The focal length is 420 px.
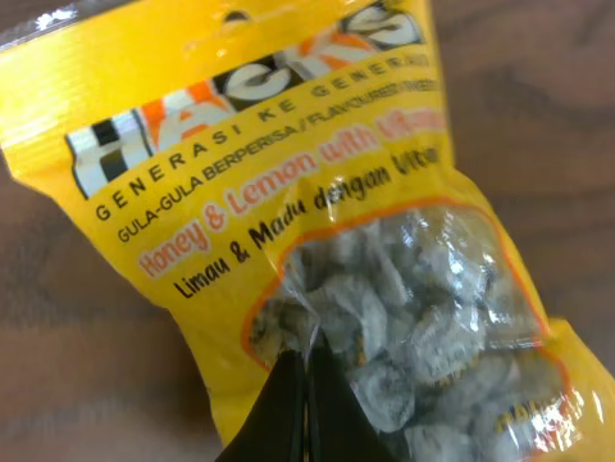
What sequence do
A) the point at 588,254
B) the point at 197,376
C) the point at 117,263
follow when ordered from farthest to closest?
the point at 588,254, the point at 197,376, the point at 117,263

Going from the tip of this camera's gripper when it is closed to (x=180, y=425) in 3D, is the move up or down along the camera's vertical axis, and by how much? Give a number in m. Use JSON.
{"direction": "down", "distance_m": 0.020}

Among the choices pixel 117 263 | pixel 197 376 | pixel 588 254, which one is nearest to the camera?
pixel 117 263

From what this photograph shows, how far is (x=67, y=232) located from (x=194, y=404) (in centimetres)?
6.2

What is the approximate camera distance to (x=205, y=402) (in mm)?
117

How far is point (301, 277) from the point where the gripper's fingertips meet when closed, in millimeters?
24

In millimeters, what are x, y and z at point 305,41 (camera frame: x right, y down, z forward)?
(-1, -52, 114)

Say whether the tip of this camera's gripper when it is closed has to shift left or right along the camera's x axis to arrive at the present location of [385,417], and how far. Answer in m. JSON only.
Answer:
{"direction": "right", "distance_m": 0.020}

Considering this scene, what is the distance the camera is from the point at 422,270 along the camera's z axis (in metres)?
0.101

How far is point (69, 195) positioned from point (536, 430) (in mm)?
122

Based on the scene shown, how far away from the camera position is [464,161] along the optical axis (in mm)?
143

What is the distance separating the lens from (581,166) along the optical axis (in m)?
0.150

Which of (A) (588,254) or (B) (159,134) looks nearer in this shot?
(B) (159,134)

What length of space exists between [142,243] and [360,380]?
5.9 cm

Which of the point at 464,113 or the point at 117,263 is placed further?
the point at 464,113

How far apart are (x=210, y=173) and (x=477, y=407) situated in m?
0.082

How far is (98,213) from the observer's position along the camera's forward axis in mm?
94

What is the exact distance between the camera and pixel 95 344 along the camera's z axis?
0.380ft

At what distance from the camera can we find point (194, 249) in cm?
9.5

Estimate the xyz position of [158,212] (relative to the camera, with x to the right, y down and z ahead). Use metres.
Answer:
(-0.034, -0.004, 0.094)

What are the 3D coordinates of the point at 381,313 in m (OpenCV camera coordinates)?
(0.017, 0.019, 0.098)

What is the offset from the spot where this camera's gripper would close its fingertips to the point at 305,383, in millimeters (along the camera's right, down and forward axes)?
(2, -5, -14)

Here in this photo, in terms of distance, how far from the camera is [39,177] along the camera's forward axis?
0.096 m

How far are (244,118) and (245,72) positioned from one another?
0.59 inches

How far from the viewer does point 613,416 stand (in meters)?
0.108

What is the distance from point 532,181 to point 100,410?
0.508 feet

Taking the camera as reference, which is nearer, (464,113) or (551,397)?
(551,397)
